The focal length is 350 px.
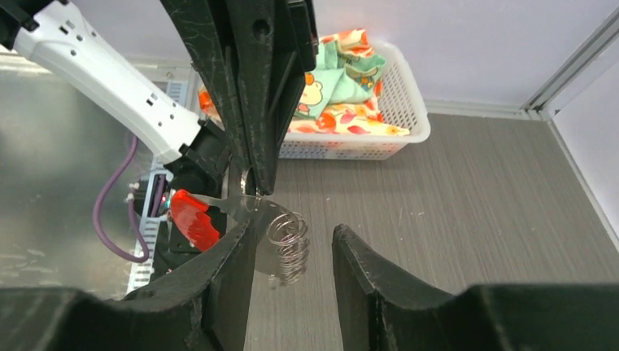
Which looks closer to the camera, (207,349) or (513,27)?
(207,349)

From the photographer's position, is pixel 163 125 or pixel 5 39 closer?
pixel 5 39

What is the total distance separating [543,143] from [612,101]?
136 mm

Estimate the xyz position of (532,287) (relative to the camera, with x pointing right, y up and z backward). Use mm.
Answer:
(22, -11, -35)

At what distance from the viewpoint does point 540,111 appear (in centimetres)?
85.8

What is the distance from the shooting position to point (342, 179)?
0.63 m

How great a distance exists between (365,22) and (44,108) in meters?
0.60

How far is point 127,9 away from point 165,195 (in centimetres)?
34.3

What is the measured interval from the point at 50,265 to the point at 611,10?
3.447 ft

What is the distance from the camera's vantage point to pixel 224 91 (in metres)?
0.17

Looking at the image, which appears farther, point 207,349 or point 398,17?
point 398,17

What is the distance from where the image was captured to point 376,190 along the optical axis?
630 millimetres

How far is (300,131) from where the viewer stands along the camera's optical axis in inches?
22.34

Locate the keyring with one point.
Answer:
(289,247)

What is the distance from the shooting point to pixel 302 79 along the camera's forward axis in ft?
0.69

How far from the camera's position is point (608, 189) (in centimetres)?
70.7

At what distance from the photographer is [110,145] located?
0.58 m

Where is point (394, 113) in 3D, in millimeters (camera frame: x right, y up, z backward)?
(160, 117, -677)
